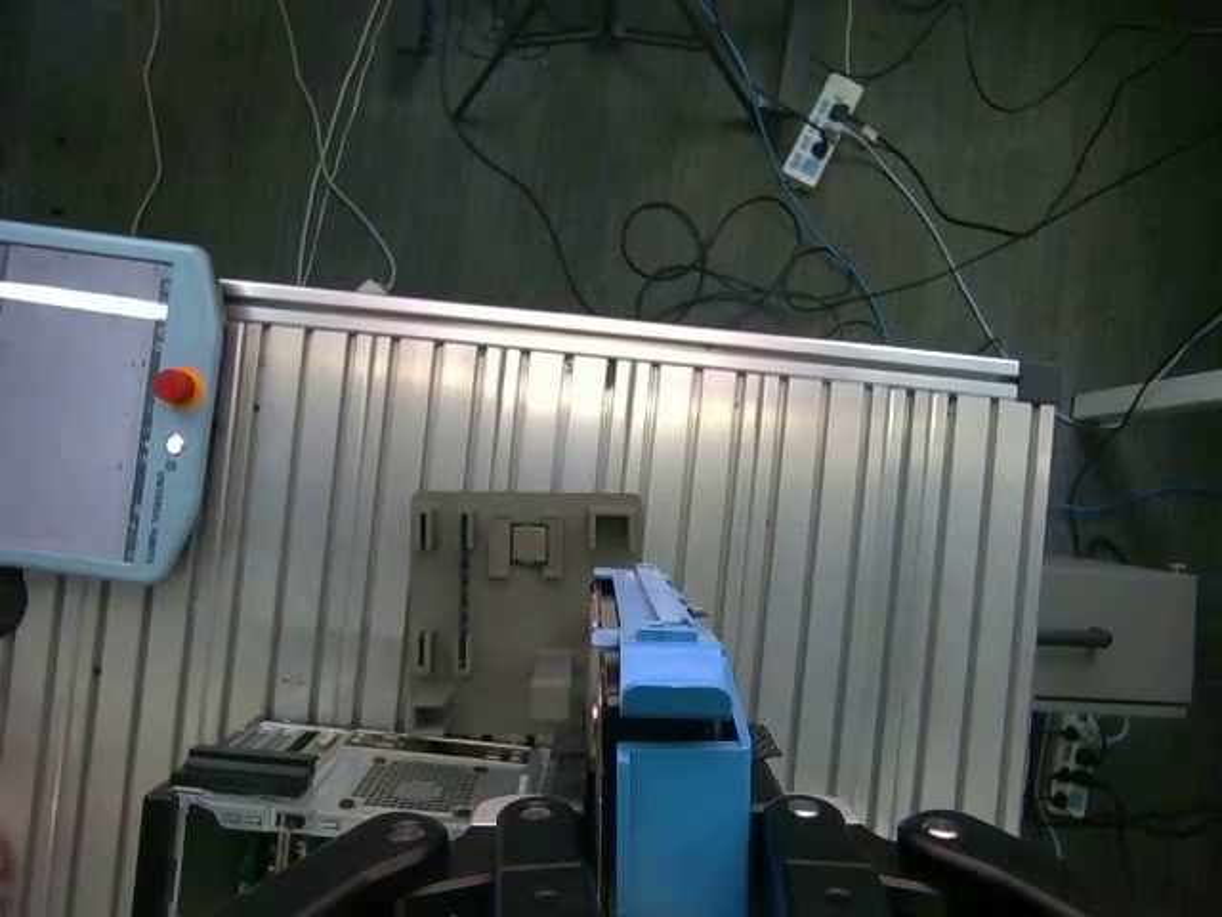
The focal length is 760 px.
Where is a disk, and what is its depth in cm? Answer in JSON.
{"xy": [673, 717], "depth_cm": 12.0}
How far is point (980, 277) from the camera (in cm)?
156.9
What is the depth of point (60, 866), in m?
0.676
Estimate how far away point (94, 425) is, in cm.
65.1
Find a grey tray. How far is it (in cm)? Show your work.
Position in the image: (506, 595)
Edge pixels: (511, 740), (529, 493)
Size in pixels = sqrt((529 - 511)^2 + (740 - 493)^2) = 248 px
Physical size ≈ 22.4 cm
Depth = focal length * physical size / size in pixels = 760 * 22.4 / 248 = 68.6 cm
